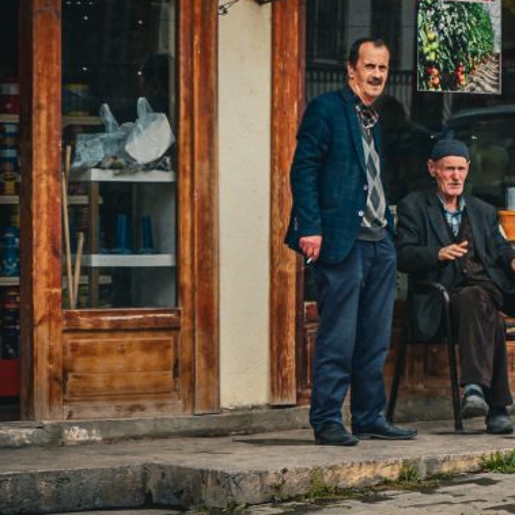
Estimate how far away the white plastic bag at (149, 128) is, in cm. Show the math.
Edge pixels: (159, 111), (140, 167)
True size ≈ 31.0 cm
Apparent size = √((159 − 140)² + (167 − 111)²) = 59 px
Focal length ≈ 1880 px
Distance = focal length × true size / apparent size = 1880 × 31.0 / 59 = 987.8 cm
